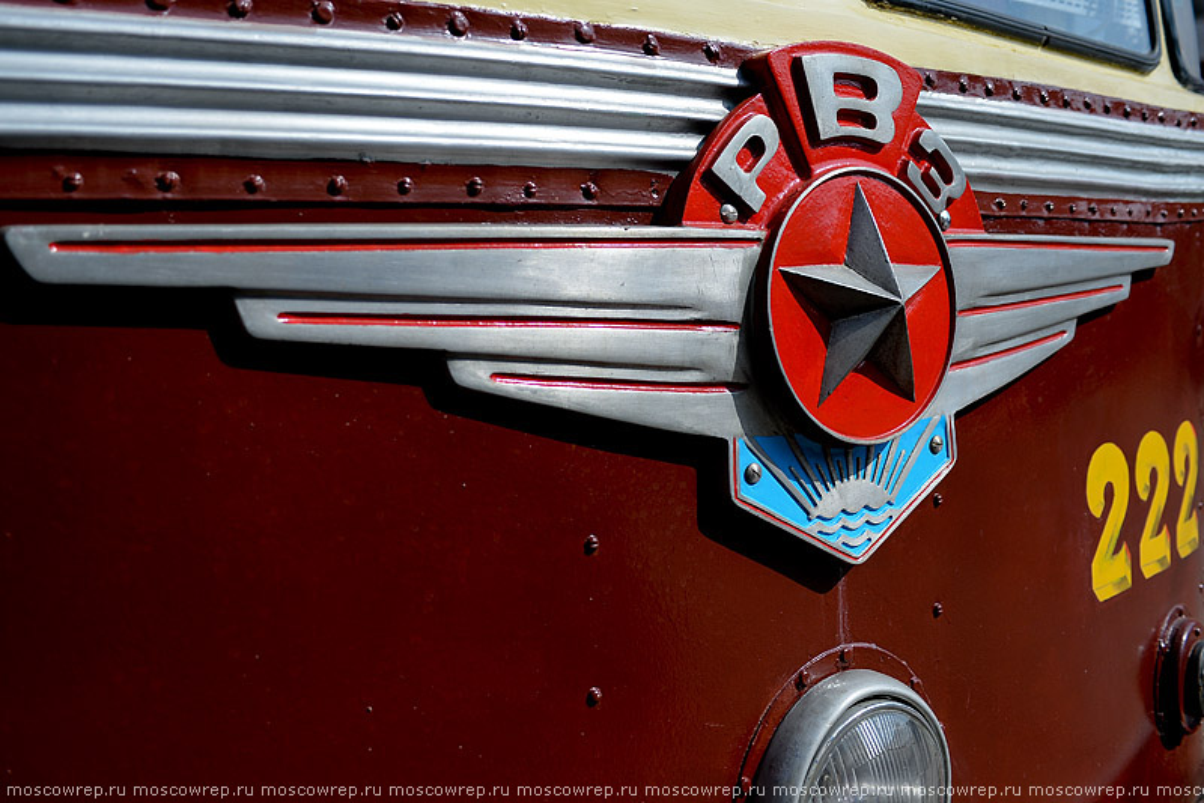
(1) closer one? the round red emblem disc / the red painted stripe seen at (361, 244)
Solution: the red painted stripe
